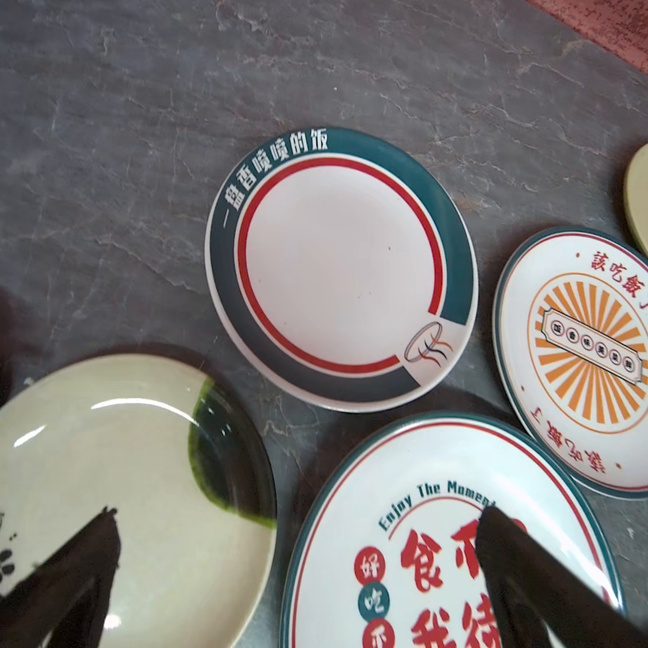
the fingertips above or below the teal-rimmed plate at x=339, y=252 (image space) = below
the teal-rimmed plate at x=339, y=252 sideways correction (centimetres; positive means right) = 3.2
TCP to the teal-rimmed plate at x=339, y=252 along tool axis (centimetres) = 18.1
